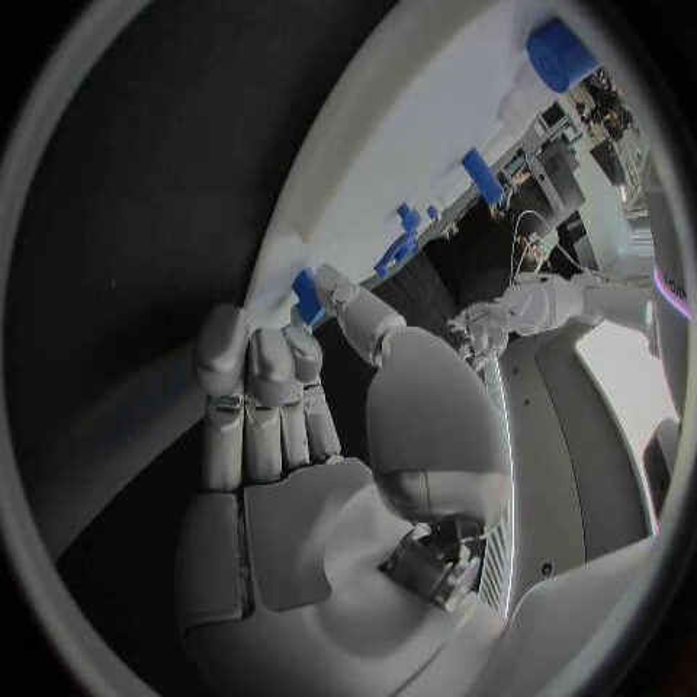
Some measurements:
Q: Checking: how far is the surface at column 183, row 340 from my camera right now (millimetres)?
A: About 82 millimetres
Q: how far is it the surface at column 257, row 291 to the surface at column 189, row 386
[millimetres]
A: About 96 millimetres
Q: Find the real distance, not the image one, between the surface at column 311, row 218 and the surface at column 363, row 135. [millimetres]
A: About 29 millimetres
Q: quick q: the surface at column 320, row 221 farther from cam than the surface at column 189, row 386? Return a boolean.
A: False
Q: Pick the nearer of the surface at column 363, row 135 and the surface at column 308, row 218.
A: The surface at column 363, row 135
